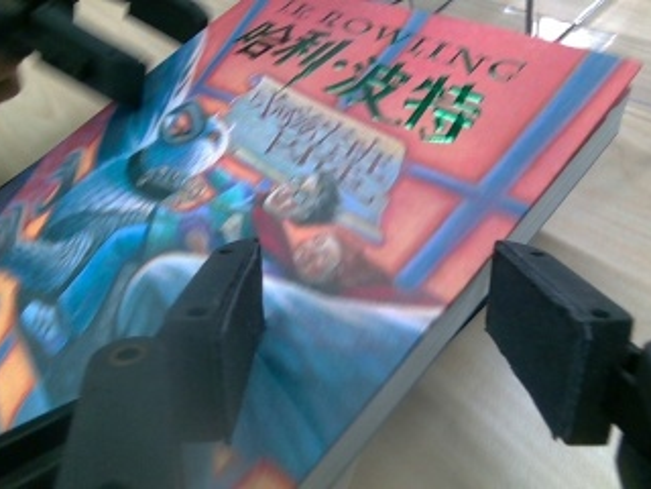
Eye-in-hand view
Ranking the cover at pixel 385,133 and the spot at pixel 340,361 by depth, the farther comes out as the cover at pixel 385,133.
For the spot at pixel 387,296 versus the spot at pixel 234,398, the deeper object is the spot at pixel 387,296.
The vector from the spot at pixel 395,39 to the cover at pixel 385,133 has a length of 55 mm.
From the viewpoint of this photo, the spot at pixel 462,435 is 148 mm away.
The spot at pixel 239,74 lies at roughly 175 mm from the camera.
The distance between the lens and the spot at pixel 395,39 is 160 mm.
The Euclidean distance from the spot at pixel 239,74 to the spot at pixel 340,361 measures 131 mm.
